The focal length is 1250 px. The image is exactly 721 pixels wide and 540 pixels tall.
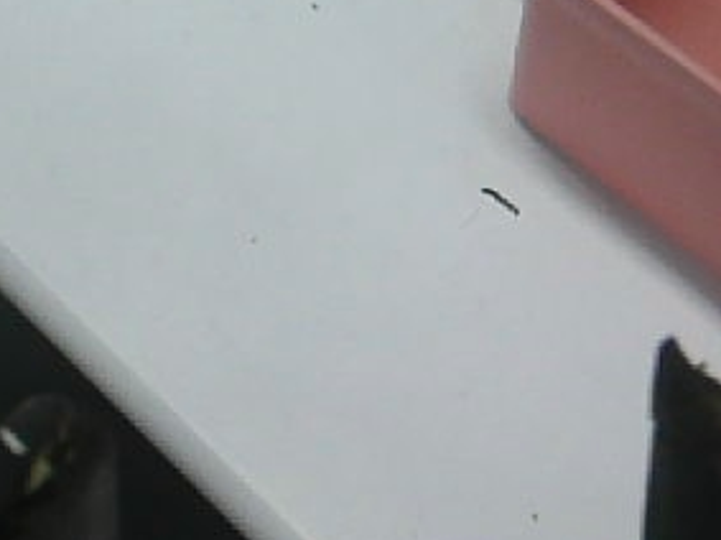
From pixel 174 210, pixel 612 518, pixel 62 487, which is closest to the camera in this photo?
pixel 62 487

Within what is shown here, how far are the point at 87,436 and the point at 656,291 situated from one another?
1.125 ft

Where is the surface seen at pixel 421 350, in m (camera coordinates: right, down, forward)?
(0.020, 0.026, 0.415)

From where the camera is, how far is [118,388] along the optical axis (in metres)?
0.408

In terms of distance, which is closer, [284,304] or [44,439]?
[44,439]

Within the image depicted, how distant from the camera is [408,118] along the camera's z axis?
44.6cm

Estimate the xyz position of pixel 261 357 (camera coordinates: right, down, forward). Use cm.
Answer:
(-3.2, 2.8, 41.1)

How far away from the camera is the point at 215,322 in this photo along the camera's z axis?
0.414m

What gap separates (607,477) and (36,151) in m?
0.218

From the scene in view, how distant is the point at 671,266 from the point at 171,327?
170mm

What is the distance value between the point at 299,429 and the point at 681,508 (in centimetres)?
30.3

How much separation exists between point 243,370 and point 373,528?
2.51 inches

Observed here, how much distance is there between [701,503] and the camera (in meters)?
0.100

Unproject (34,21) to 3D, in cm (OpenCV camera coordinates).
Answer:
(-11.9, -9.0, 44.9)

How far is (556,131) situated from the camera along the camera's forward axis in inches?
16.97

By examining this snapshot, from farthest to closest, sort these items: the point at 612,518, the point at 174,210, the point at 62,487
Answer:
the point at 174,210 → the point at 612,518 → the point at 62,487

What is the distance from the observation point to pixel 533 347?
1.372 feet

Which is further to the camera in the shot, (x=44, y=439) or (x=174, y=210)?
(x=174, y=210)

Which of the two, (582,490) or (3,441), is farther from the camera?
(582,490)

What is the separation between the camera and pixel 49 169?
0.429 m

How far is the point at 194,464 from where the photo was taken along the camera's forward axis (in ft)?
1.310

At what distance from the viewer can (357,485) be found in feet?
1.306

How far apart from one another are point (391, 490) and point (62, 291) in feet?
0.407
